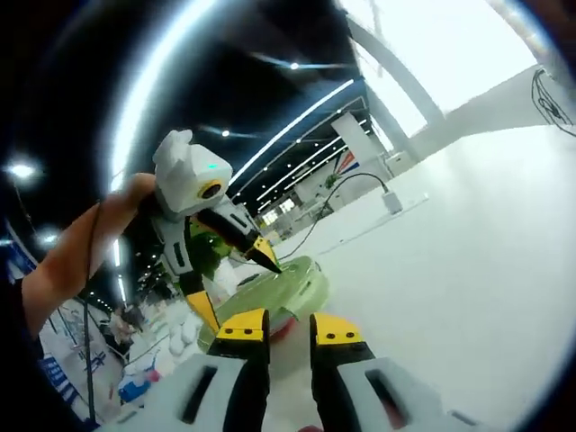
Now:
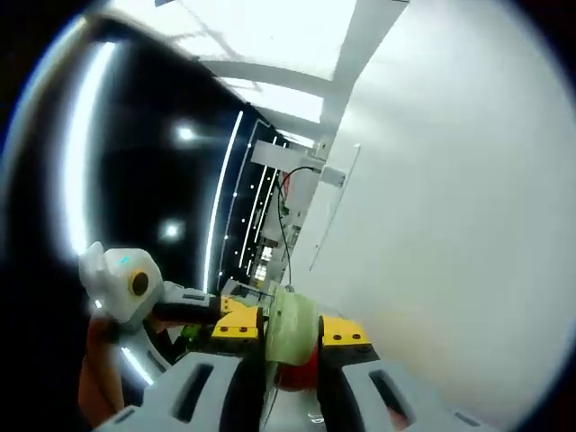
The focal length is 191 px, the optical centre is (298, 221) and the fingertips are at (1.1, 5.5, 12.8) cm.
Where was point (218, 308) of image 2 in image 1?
[252, 240]
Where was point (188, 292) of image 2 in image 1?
[236, 214]
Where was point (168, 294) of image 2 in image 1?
[219, 206]
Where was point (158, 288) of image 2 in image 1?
[217, 199]
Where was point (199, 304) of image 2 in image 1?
[239, 229]
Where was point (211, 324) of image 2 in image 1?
[236, 249]
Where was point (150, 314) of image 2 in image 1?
[195, 214]
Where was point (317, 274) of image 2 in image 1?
[328, 261]
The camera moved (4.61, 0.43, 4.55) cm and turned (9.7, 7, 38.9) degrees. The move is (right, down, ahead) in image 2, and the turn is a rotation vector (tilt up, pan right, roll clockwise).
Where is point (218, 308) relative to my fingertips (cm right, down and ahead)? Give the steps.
Match in image 1: (252, 240)
Lens distortion: too large to triangulate
Depth by eye ≈ 17.7 cm
Right of the camera ≈ -8.6 cm
Down from the camera ≈ 9.4 cm
From the fingertips = (right, down, depth) - fingertips = (-8.6, 9.4, 17.7) - (1.1, 5.5, 12.8) = (-9.7, 3.9, 4.9) cm
Between the fingers? no
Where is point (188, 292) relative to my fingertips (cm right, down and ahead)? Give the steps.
Match in image 1: (236, 214)
Lens distortion: too large to triangulate
Depth by eye ≈ 18.4 cm
Right of the camera ≈ -12.7 cm
Down from the camera ≈ 8.4 cm
From the fingertips = (right, down, depth) - fingertips = (-12.7, 8.4, 18.4) - (1.1, 5.5, 12.8) = (-13.8, 2.9, 5.6) cm
Between the fingers? no
